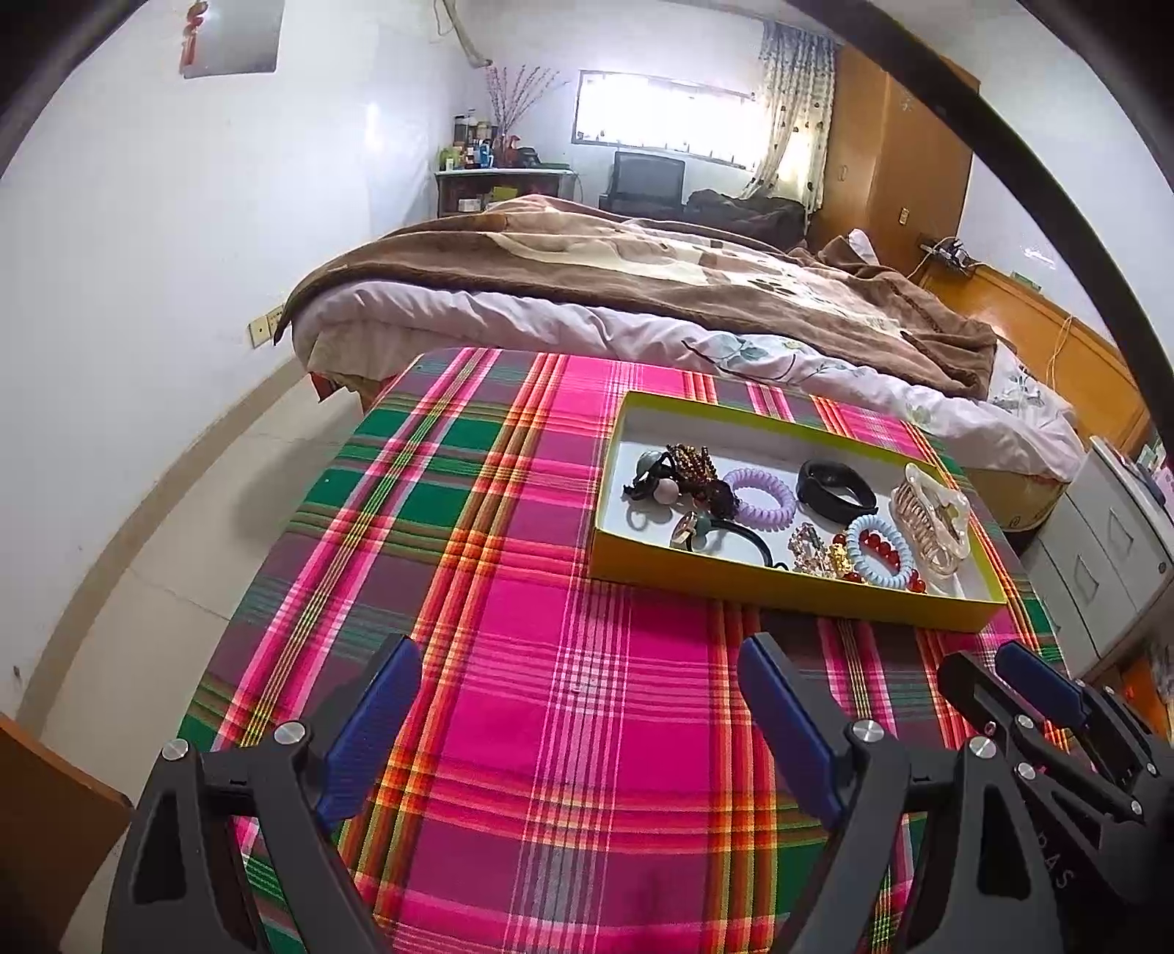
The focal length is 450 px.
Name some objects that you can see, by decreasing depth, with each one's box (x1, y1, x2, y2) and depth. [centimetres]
black office chair: [599, 150, 685, 220], 212.2 cm
brown blanket: [275, 196, 996, 399], 111.7 cm
bed: [277, 197, 1083, 530], 75.0 cm
black hair tie: [797, 459, 878, 527], 29.7 cm
purple coil hair tie: [723, 467, 798, 531], 26.4 cm
light blue coil bracelet: [845, 514, 915, 589], 23.1 cm
yellow shallow box: [588, 391, 1006, 632], 20.9 cm

